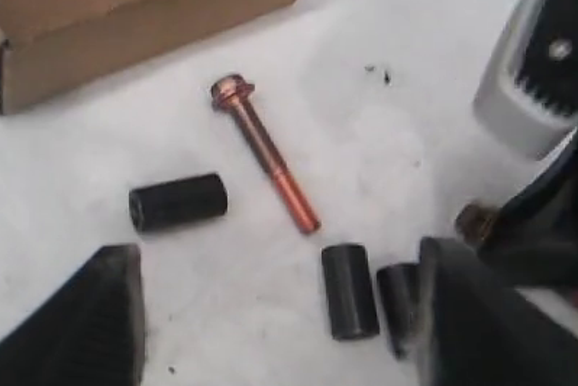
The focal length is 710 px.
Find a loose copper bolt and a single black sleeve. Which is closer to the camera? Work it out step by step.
Loose copper bolt: pixel (264, 153), depth ≈ 28.5 cm
Single black sleeve: pixel (178, 203), depth ≈ 25.6 cm
Compare the depths: 25.6 < 28.5
Closer: single black sleeve
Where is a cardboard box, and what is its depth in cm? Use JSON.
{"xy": [155, 19], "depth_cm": 26.7}
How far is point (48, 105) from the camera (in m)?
0.27
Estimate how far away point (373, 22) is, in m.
0.35
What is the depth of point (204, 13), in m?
0.29
